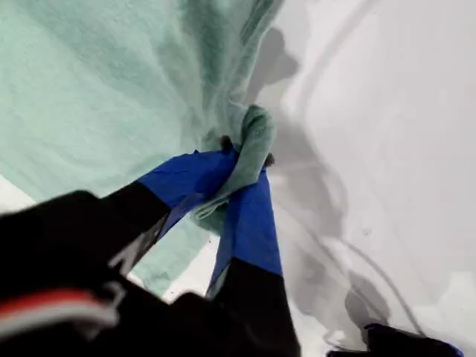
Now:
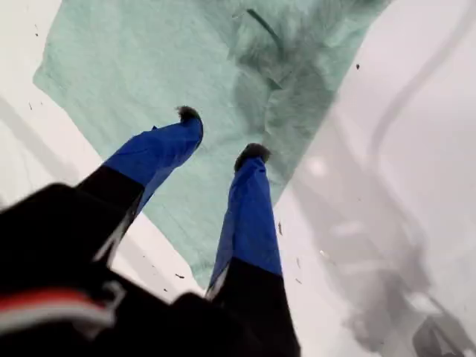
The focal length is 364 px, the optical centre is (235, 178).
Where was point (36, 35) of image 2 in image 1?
out of view
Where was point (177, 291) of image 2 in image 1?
hidden
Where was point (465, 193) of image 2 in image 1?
[331, 171]
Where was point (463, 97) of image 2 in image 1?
[304, 94]
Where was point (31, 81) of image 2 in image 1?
out of view
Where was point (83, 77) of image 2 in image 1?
out of view
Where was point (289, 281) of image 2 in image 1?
hidden
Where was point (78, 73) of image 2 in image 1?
out of view
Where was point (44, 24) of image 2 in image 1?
out of view
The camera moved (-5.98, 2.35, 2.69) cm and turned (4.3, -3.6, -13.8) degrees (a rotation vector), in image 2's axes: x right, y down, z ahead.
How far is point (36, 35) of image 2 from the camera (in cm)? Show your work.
In image 1: out of view, so can't triangulate
Depth by eye ≈ 35.6 cm
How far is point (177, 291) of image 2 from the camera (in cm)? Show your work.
In image 1: hidden, so can't triangulate
Depth by eye ≈ 38.0 cm
